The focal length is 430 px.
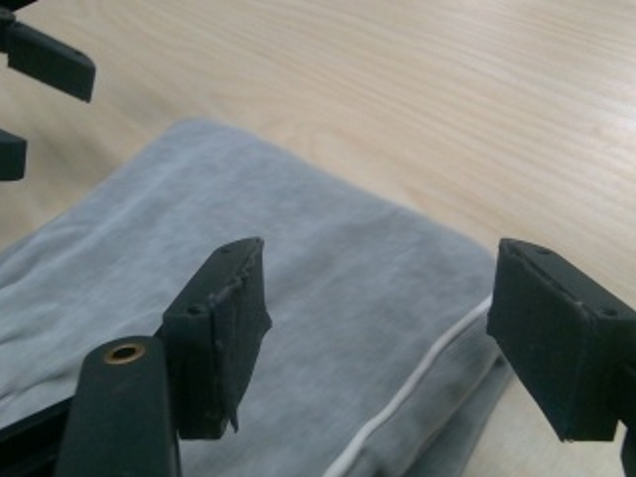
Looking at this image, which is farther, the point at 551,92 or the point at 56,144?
the point at 56,144

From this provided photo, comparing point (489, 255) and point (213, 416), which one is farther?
point (489, 255)

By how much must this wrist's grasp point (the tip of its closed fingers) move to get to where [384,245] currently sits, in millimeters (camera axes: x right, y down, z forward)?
(16, -3, 83)

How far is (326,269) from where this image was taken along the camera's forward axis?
0.629 ft

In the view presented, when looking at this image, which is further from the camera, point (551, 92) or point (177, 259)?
point (551, 92)

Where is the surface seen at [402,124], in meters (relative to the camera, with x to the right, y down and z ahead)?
(0.049, -0.066, 0.246)

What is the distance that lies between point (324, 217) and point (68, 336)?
124 millimetres

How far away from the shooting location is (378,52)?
28.8 cm

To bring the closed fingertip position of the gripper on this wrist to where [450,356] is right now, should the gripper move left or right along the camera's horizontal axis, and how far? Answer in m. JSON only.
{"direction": "right", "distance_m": 0.036}

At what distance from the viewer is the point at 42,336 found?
193 millimetres

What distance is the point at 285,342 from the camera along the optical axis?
0.576ft

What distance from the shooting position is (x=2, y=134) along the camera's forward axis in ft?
0.660

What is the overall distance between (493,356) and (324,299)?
0.071 meters

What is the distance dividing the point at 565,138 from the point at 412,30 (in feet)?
0.442

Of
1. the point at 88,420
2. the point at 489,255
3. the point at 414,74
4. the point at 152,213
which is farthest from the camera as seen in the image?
the point at 414,74

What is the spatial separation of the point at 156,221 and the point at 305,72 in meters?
0.142

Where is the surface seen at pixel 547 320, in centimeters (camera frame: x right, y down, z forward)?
(4.2, 1.5, 7.8)

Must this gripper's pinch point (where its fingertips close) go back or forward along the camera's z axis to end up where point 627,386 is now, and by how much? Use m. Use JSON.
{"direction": "back", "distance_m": 0.046}

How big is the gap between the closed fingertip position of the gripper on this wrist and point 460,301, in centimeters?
7.8

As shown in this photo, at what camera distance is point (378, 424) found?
15.1cm

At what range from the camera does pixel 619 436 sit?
138 millimetres

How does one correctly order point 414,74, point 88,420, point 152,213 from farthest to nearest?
point 414,74
point 152,213
point 88,420

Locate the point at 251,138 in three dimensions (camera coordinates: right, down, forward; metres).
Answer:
(-0.038, -0.057, 0.249)

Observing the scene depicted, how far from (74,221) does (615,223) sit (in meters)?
0.265

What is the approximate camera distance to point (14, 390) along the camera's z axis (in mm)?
182

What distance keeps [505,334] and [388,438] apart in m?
0.076

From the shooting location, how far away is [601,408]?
0.227 feet
